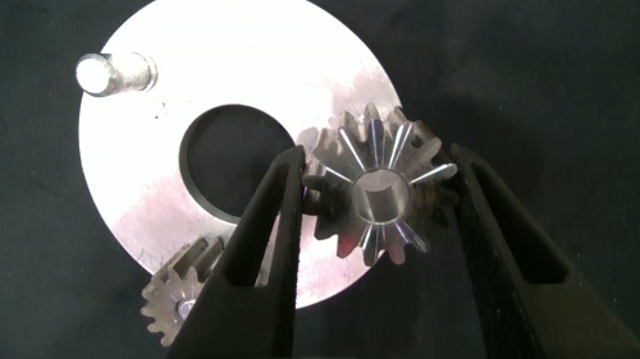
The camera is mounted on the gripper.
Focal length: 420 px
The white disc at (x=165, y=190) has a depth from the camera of 18 centimeters.
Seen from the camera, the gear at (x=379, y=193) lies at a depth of 10 centimeters.
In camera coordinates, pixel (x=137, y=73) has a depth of 15 centimeters.
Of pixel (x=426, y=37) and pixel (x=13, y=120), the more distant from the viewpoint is pixel (x=13, y=120).
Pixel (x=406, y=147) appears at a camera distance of 11 centimeters.
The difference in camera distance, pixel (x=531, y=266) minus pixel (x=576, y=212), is -8 centimeters.
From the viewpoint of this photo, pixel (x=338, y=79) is 15 centimeters away.
